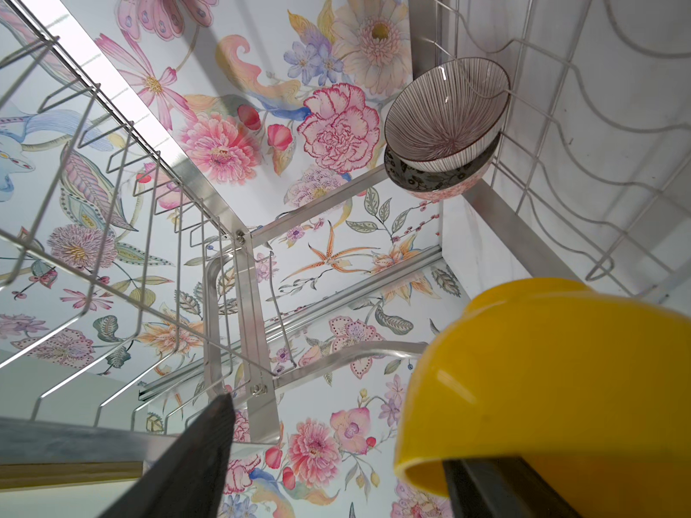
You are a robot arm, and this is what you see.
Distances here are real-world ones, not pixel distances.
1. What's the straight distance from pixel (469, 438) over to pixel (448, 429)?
About 0.2 inches apart.
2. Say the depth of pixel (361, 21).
I'd estimate 14.0 inches.
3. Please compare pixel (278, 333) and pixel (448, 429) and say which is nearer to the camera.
It's pixel (448, 429).
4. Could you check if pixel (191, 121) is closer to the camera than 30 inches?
Yes.
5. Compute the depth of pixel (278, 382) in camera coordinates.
11.1 inches from the camera.
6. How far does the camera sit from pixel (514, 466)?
The depth is 2.7 inches.
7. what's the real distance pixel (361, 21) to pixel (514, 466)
Just about 17.0 inches.
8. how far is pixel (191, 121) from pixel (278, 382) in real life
They're about 12.9 inches apart.
